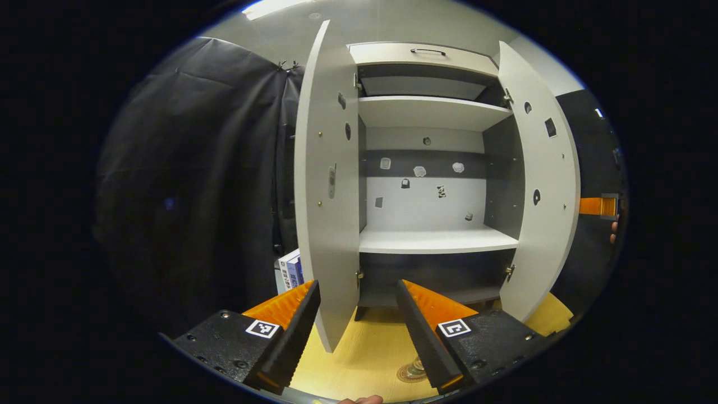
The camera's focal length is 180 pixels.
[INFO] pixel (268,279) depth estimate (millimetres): 719
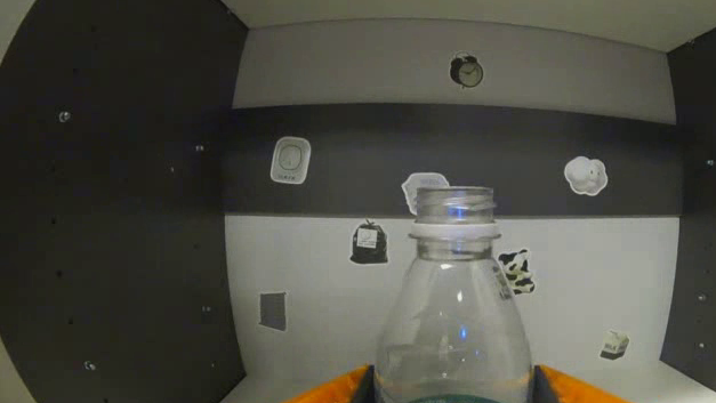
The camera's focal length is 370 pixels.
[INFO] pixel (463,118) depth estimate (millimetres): 316
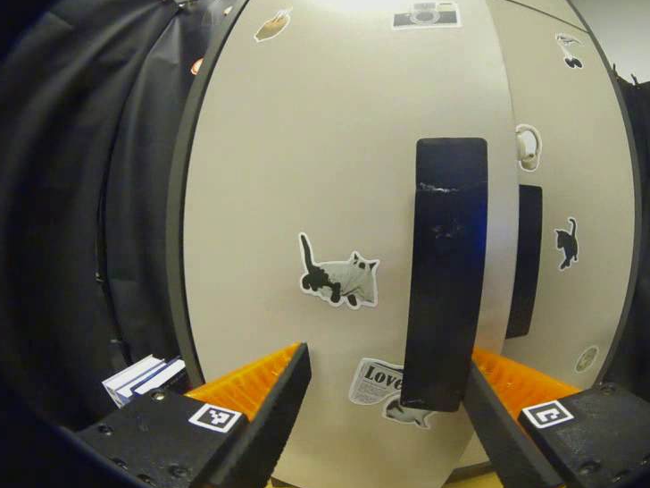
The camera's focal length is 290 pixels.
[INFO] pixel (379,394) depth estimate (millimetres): 143
